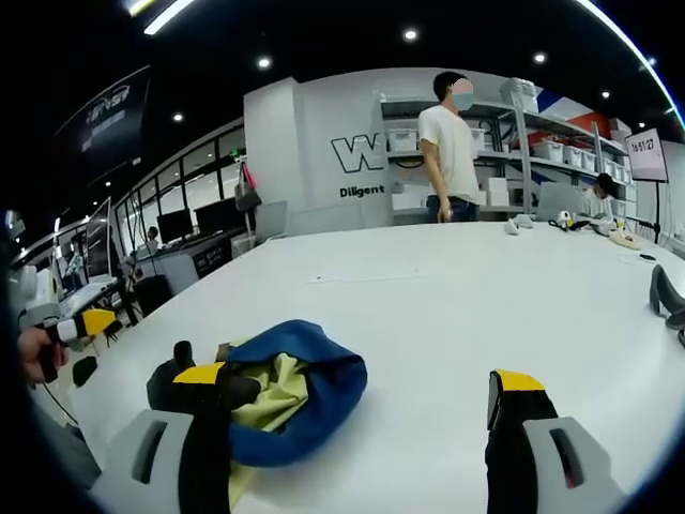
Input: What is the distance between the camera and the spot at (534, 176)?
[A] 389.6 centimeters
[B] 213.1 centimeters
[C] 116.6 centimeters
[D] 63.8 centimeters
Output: B
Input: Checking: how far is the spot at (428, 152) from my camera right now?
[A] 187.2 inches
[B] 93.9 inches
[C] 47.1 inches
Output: C
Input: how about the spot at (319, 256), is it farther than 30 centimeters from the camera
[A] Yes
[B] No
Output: A
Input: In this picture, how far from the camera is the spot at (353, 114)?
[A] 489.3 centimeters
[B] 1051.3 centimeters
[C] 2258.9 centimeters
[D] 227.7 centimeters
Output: D
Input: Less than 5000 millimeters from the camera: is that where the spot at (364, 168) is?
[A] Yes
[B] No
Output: A
